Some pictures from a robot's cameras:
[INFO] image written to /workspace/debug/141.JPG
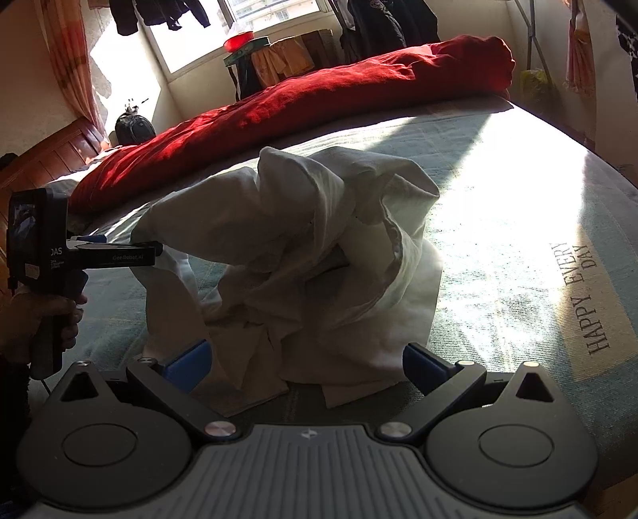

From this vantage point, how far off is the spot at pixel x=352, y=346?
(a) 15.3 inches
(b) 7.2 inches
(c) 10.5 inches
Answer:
(b) 7.2 inches
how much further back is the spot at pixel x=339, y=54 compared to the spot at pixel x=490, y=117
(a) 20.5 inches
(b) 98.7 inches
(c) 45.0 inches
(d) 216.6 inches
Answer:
(c) 45.0 inches
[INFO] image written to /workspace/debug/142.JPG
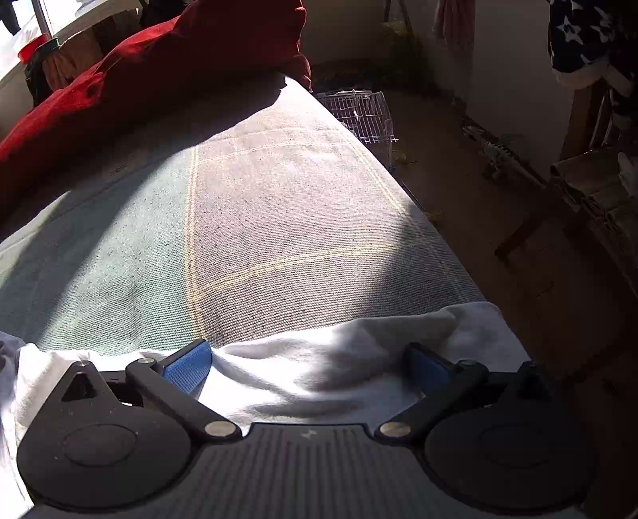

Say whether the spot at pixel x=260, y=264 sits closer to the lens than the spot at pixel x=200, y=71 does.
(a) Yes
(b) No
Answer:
(a) Yes
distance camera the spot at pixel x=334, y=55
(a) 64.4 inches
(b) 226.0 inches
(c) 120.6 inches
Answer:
(a) 64.4 inches
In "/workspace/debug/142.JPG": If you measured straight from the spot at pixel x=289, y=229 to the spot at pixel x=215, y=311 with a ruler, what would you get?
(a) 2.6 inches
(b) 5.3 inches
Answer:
(a) 2.6 inches
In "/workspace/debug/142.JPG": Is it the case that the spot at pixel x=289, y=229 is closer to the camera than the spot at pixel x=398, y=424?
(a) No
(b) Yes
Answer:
(a) No
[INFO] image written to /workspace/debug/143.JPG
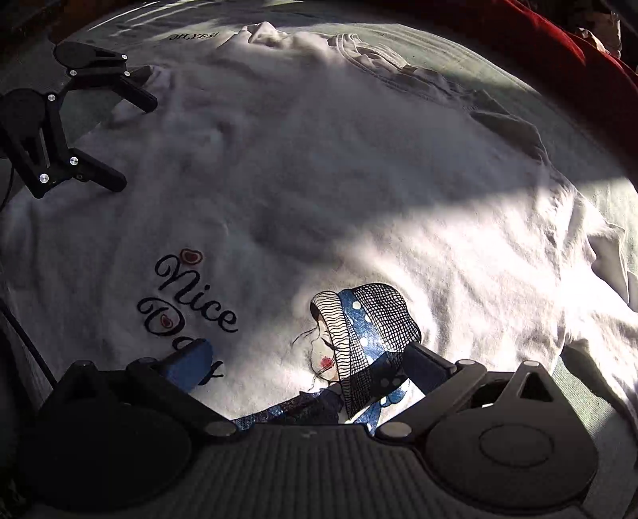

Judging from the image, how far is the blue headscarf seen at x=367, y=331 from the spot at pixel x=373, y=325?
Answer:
0.2 inches
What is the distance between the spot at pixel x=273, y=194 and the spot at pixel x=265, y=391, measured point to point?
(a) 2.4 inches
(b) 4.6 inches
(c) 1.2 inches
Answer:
(b) 4.6 inches
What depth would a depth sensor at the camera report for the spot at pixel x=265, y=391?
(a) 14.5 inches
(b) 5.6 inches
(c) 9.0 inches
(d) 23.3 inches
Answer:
(b) 5.6 inches
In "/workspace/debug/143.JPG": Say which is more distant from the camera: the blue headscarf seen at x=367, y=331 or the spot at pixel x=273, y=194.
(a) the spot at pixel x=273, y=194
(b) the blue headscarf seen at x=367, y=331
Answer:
(a) the spot at pixel x=273, y=194
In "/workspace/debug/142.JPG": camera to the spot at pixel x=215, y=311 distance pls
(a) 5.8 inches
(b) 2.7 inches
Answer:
(a) 5.8 inches
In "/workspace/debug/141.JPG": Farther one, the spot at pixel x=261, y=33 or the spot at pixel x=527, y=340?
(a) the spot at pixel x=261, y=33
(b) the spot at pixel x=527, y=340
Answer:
(a) the spot at pixel x=261, y=33
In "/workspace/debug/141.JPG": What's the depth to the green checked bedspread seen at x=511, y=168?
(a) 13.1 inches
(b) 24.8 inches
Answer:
(a) 13.1 inches
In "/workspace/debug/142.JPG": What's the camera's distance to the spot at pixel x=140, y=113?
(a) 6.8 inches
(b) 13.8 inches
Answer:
(b) 13.8 inches
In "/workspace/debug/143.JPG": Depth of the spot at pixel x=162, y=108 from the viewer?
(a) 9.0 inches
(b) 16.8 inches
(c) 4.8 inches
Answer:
(a) 9.0 inches
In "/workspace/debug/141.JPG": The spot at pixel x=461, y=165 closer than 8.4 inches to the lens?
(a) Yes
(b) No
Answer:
(b) No
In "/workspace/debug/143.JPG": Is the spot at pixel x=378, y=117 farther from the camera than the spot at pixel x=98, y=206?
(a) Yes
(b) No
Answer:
(a) Yes
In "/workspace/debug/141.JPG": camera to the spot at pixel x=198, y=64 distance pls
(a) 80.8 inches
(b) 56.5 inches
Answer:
(a) 80.8 inches
